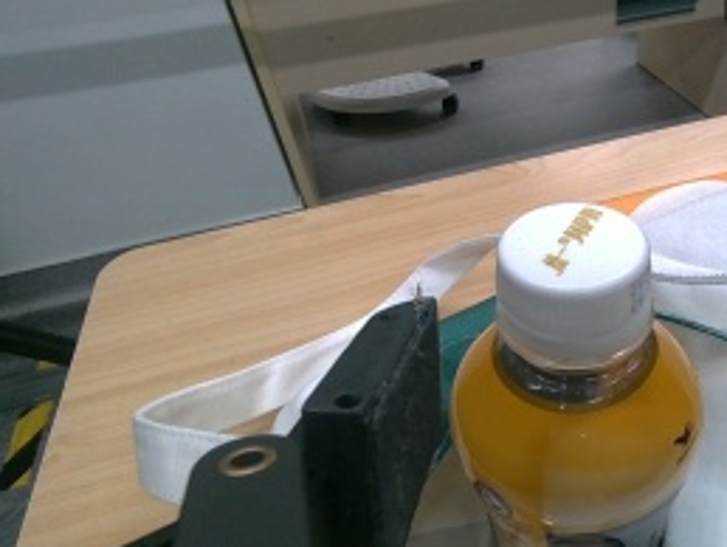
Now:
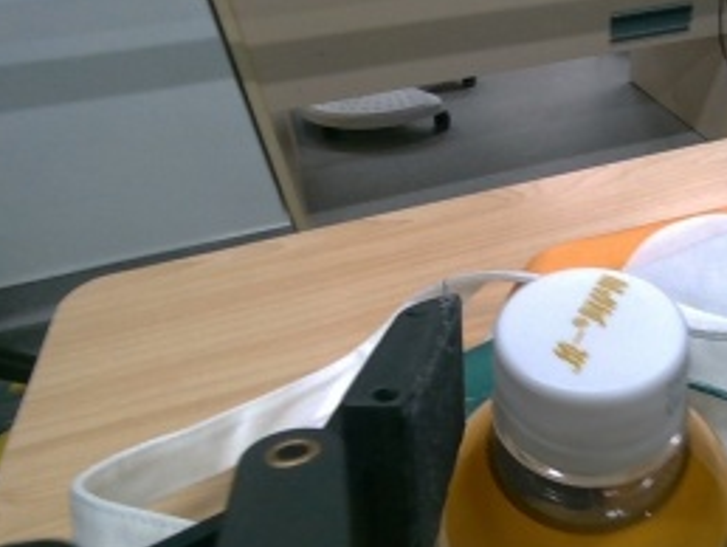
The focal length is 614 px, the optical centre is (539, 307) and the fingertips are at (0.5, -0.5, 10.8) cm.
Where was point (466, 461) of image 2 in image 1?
[471, 370]
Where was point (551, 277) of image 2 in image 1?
[544, 208]
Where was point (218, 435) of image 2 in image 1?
[253, 384]
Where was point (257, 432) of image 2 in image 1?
[285, 385]
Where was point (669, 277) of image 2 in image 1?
[659, 235]
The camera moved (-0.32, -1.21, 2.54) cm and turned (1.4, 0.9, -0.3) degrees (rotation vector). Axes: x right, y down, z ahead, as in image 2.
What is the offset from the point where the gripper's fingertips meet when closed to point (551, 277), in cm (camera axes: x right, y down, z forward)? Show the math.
Match in image 1: (544, 208)
Lens distortion: small
Corrected for the turn = (544, 208) rotated by (-1.4, -0.9, 0.3) degrees = (535, 223)
Parallax in y = 223 - 277 = -54 px
Pixels from centre = 223 - 307 = -84 px
Depth = (focal length × move down - pixels from centre × move ahead) / parallax = (614 × (-1.21) - (-84) × 2.54) / (-54) = (-742.94 - (-213.36)) / (-54) = -529.58 / (-54) = 9.8 cm
Right of the camera = (x - centre x) × depth / focal length = (551 - 539) × 9.8 / 614 = 0.2 cm
Down from the camera = (y - centre y) × depth / focal length = (277 - 307) × 9.8 / 614 = -0.5 cm
Offset = (right, down, depth) - fingertips = (0.2, -0.5, 9.8) - (0.5, -0.5, 10.8) = (-0.3, 0.0, -1.0) cm
Between the fingers? yes
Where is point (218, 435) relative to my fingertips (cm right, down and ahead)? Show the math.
Match in image 1: (253, 384)
Lens distortion: small
Corrected for the turn = (253, 384) rotated by (-1.4, -0.9, 0.3) degrees = (240, 398)
Parallax in y = 398 - 435 = -37 px
Pixels from centre = 398 - 307 = 91 px
Depth = (focal length × move down - pixels from centre × move ahead) / parallax = (614 × (-1.21) - 91 × 2.54) / (-37) = (-742.94 - 231.14) / (-37) = -974.08 / (-37) = 26.3 cm
Right of the camera ≈ -13.9 cm
Down from the camera ≈ 5.5 cm
Offset = (right, down, depth) - fingertips = (-13.9, 5.5, 26.3) - (0.5, -0.5, 10.8) = (-14.4, 6.0, 15.5) cm
Between the fingers? no
